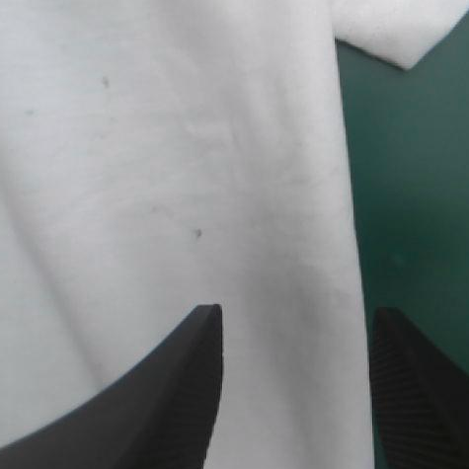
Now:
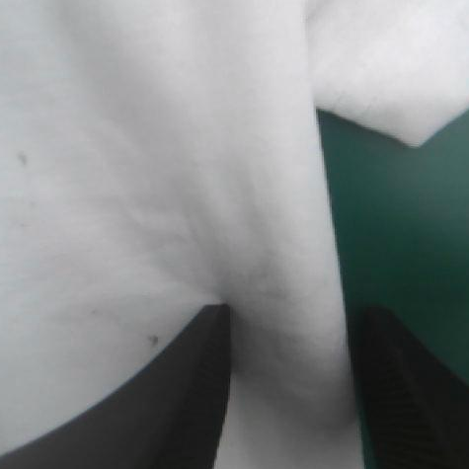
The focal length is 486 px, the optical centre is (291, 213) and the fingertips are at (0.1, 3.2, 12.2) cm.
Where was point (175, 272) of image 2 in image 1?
[218, 175]
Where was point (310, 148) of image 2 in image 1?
[329, 60]
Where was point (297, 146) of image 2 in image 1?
[320, 56]
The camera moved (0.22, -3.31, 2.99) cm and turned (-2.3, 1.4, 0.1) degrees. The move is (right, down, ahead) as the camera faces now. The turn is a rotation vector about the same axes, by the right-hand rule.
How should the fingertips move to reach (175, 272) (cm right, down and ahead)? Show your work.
Match in image 1: (218, 175)
Lens distortion: small
Without the rotation = (218, 175) rotated by (2.3, -1.4, -0.1) degrees = (205, 155)
Disparity in y = 155 - 272 = -117 px
Pixels from centre = 155 - 213 = -58 px
Depth = (focal length * move down - pixels from centre * move ahead) / disparity = (486 * (-3.31) - (-58) * 2.99) / (-117) = (-1608.66 - (-173.42)) / (-117) = -1435.24 / (-117) = 12.3 cm
Right of the camera = (x - centre x) * depth / focal length = (175 - 291) * 12.3 / 486 = -2.9 cm
Down from the camera = (y - centre y) * depth / focal length = (272 - 213) * 12.3 / 486 = 1.5 cm
From the fingertips = (right, down, depth) - fingertips = (-2.9, 1.5, 12.3) - (0.1, 3.2, 12.2) = (-3.0, -1.7, 0.1) cm
Is that point where the fingertips would close? maybe
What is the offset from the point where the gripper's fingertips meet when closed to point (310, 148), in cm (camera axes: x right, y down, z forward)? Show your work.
Match in image 1: (329, 60)
Lens distortion: small
Without the rotation = (329, 60) rotated by (2.3, -1.4, -0.1) degrees = (317, 38)
Disparity in y = 38 - 148 = -110 px
Pixels from centre = 38 - 213 = -175 px
Depth = (focal length * move down - pixels from centre * move ahead) / disparity = (486 * (-3.31) - (-175) * 2.99) / (-110) = (-1608.66 - (-523.25)) / (-110) = -1085.41 / (-110) = 9.9 cm
Right of the camera = (x - centre x) * depth / focal length = (310 - 291) * 9.9 / 486 = 0.4 cm
Down from the camera = (y - centre y) * depth / focal length = (148 - 213) * 9.9 / 486 = -1.3 cm
From the fingertips = (right, down, depth) - fingertips = (0.4, -1.3, 9.9) - (0.1, 3.2, 12.2) = (0.3, -4.5, -2.3) cm
Is that point where the fingertips would close? no
